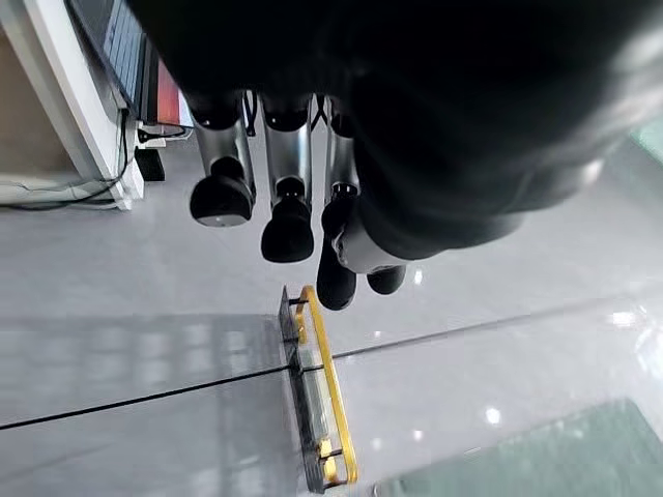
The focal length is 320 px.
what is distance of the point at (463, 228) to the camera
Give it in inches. 2.9
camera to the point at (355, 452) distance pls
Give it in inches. 20.0
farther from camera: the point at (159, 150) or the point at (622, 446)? point at (159, 150)
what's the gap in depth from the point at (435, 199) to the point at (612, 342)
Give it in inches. 26.8
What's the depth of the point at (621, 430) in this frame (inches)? 24.7
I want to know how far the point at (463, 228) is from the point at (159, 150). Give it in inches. 34.6
